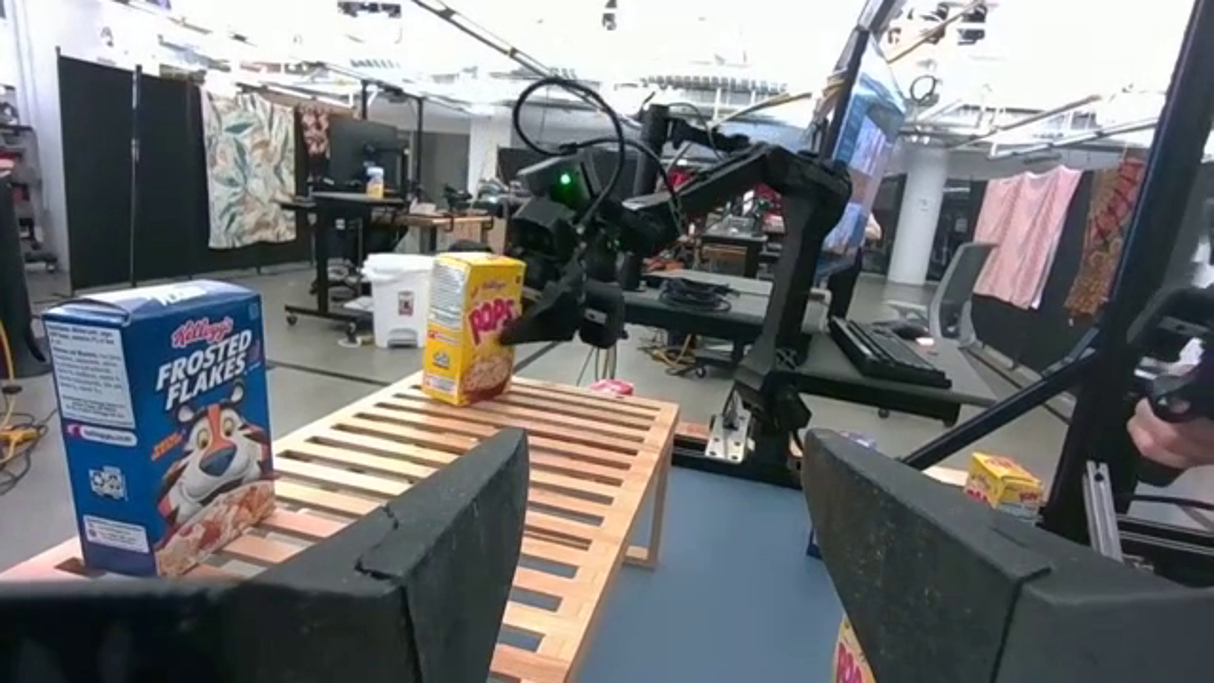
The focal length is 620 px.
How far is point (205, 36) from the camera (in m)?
5.12
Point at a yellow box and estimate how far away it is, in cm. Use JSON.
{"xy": [478, 277], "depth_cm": 50.5}
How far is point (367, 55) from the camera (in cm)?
539.0
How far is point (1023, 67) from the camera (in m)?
4.68
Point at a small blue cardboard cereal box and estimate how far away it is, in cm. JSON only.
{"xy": [158, 350], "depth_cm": 25.3}
